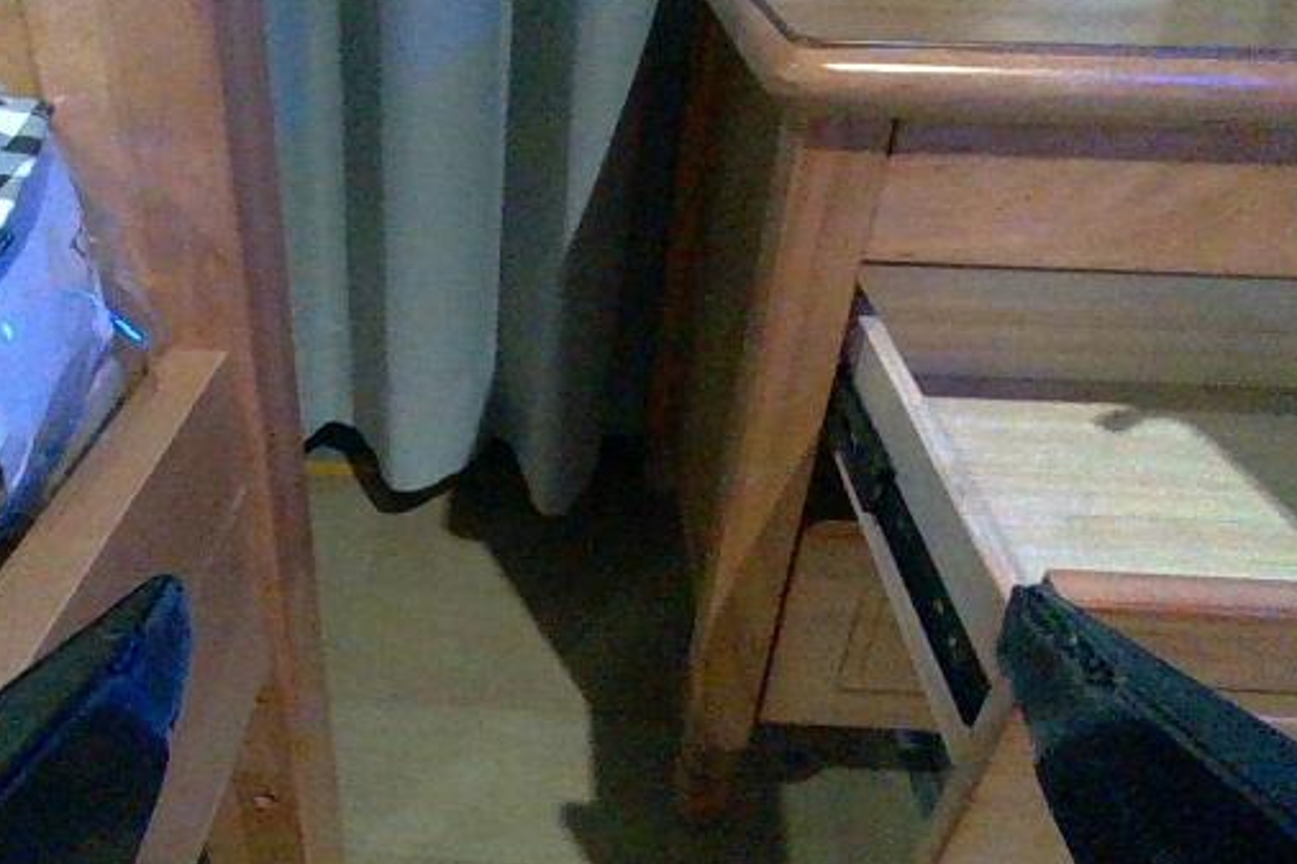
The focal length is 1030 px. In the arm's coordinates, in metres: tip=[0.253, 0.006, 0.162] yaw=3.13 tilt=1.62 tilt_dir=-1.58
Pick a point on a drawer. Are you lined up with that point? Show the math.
Drawer: pixel (1090, 432)
Spot straight below the gripper: below the image
Gap right in the image ≈ 0.244 m
Gap up in the image ≈ 0.292 m
Image right, in the arm's axes = (cos(yaw), sin(yaw)) = (cos(3.13), sin(3.13)) = (-1.000, 0.012)
Image up, in the arm's axes = (-sin(yaw), cos(yaw)) = (-0.012, -1.000)
Move = gap right × image right + gap up × image up = 0.244 × (-1.000, 0.012) + 0.292 × (-0.012, -1.000) = (-0.248, -0.289) m
Target = tip + move = (0.253, 0.006) + (-0.248, -0.289) = (0.005, -0.283) m
Distance to move = √((-0.248)² + (-0.289)²) = 0.381 m
Lined up (within 0.02 m)? 0.381 ≥ 0.02, so no
